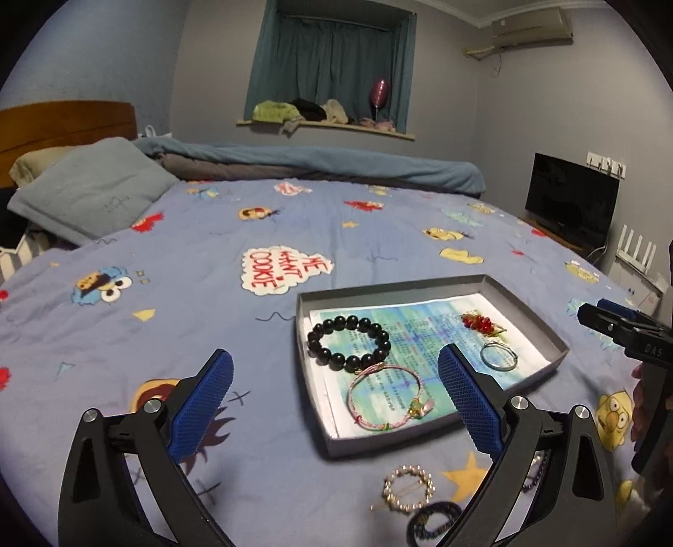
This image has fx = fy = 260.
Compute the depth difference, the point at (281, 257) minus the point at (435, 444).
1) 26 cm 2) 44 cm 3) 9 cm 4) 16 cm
1
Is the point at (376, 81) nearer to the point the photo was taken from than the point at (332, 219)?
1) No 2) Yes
1
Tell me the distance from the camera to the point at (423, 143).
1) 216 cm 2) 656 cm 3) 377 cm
1
